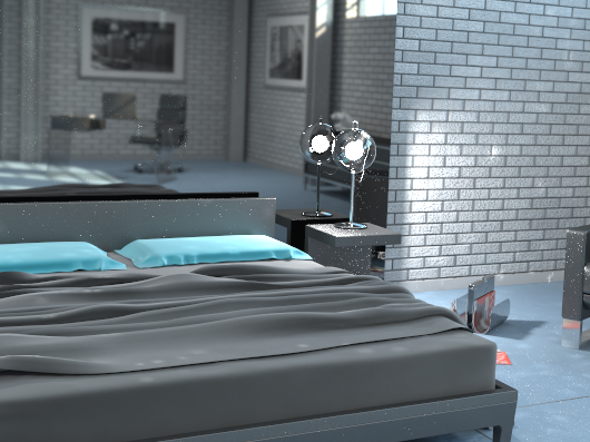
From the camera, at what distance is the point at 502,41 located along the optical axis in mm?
6234

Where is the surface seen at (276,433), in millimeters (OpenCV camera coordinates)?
(-54, 664, 3155)

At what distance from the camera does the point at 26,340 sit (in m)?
3.27

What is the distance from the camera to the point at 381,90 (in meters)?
5.77

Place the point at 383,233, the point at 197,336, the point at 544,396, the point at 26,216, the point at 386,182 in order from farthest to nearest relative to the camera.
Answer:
the point at 386,182, the point at 383,233, the point at 26,216, the point at 544,396, the point at 197,336

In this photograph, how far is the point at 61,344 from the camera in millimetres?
3250

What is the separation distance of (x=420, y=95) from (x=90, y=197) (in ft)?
6.91

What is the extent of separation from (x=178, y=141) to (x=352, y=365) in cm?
236

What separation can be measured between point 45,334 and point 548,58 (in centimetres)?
418

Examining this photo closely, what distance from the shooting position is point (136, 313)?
366cm

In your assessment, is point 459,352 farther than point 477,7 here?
No

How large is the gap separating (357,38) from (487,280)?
61.8 inches

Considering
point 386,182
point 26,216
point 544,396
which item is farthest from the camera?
point 386,182

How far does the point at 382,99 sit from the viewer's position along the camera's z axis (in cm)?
579

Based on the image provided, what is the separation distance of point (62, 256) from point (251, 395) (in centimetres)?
173

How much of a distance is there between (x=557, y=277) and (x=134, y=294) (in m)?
3.63

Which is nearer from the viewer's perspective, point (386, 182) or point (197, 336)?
point (197, 336)

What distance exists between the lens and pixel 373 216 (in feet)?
19.3

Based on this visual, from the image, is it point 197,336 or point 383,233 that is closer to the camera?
point 197,336

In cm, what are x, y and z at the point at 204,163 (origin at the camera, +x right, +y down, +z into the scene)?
(-49, -31, 541)

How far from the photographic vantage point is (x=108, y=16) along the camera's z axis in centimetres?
509

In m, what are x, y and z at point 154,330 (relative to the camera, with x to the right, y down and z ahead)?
(-0.47, 0.37, 3.44)

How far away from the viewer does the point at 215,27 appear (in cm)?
532
